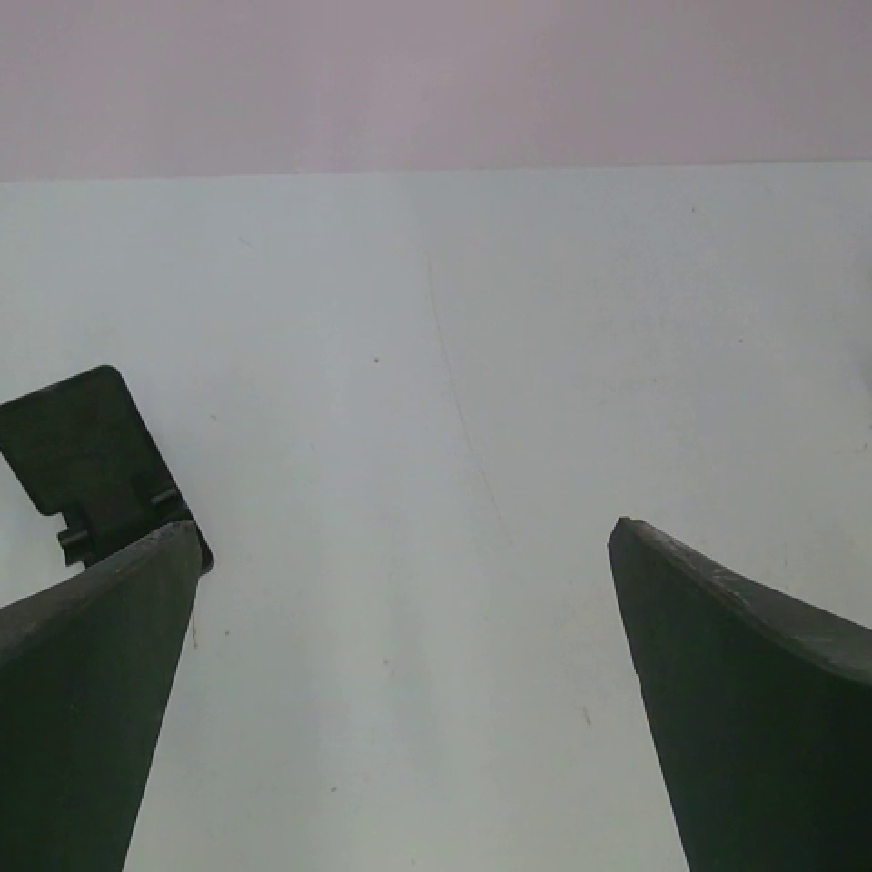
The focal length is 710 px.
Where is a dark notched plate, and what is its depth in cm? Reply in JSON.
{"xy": [73, 440], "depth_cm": 36.8}
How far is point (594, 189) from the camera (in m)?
0.63
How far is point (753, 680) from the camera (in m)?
0.09
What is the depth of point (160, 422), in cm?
48.7
